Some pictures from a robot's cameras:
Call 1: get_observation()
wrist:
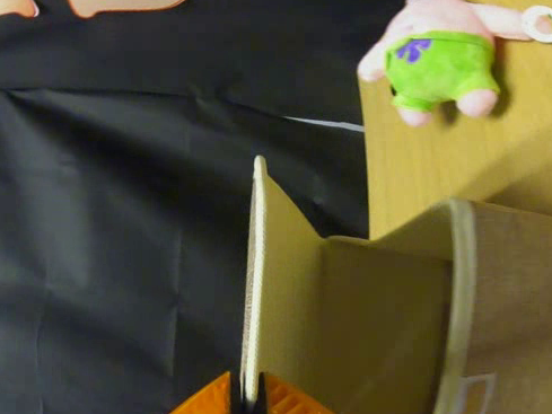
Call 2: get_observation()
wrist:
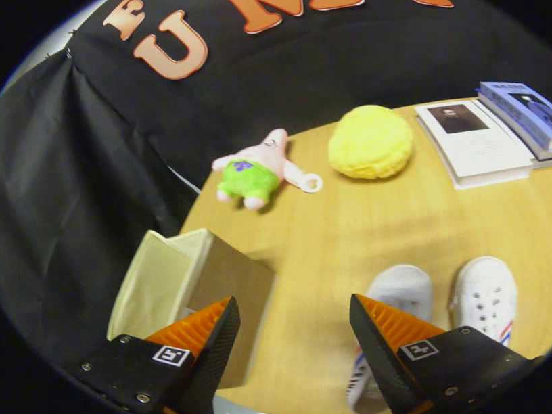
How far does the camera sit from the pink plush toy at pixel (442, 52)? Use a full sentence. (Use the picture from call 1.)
The depth at the pink plush toy at pixel (442, 52) is 0.323 meters.
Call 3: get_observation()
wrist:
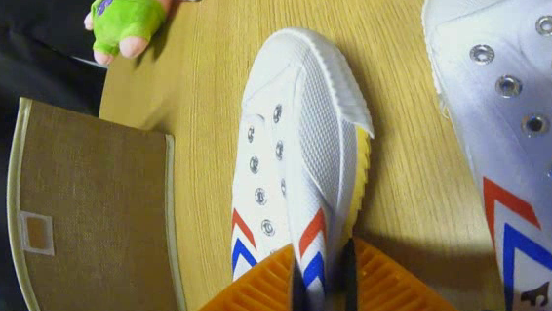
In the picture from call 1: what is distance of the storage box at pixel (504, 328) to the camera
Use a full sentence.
Seen from the camera, the storage box at pixel (504, 328) lies at a depth of 0.175 meters.
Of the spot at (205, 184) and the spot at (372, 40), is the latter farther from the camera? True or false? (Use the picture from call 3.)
false
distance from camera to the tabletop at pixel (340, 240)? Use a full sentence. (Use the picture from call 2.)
The tabletop at pixel (340, 240) lies at roughly 0.347 meters from the camera.
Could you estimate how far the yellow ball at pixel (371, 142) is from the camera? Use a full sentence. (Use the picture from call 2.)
The depth at the yellow ball at pixel (371, 142) is 0.312 meters.
